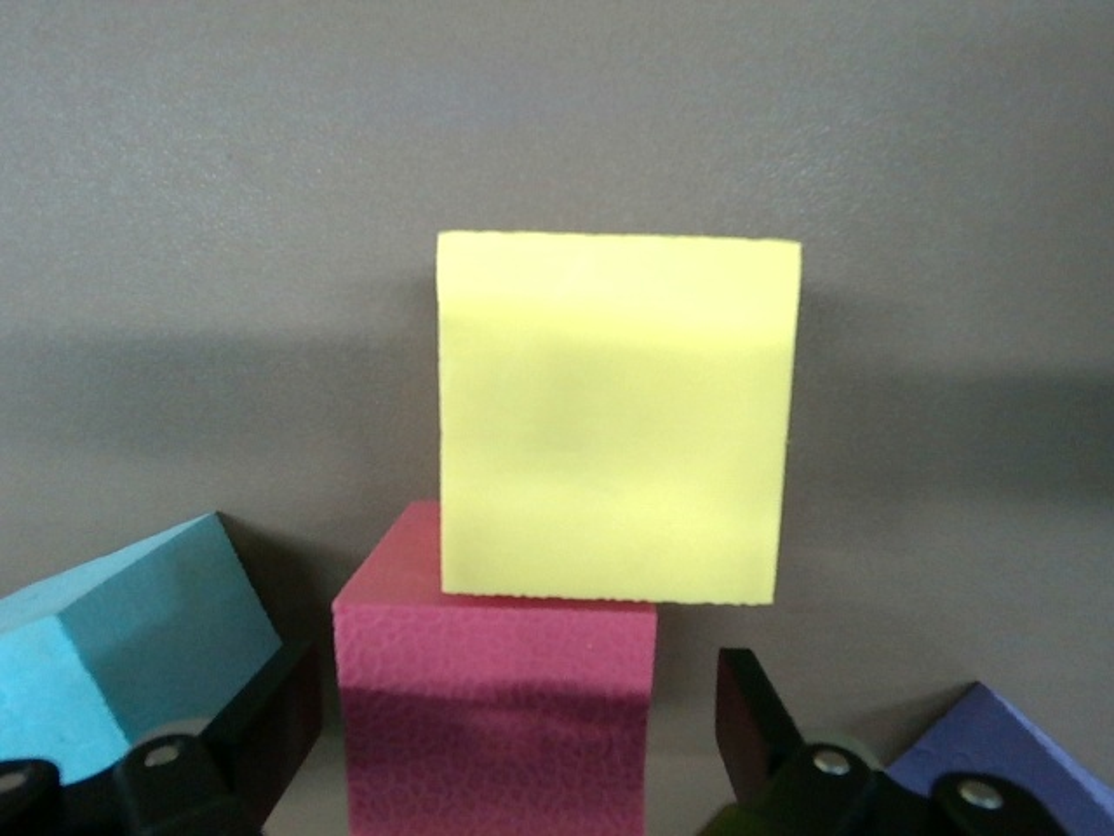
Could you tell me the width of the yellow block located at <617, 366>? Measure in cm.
6 cm
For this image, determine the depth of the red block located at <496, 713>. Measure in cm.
12 cm
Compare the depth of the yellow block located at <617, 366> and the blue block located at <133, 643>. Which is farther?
The blue block
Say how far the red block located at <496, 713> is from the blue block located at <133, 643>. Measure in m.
0.08 m
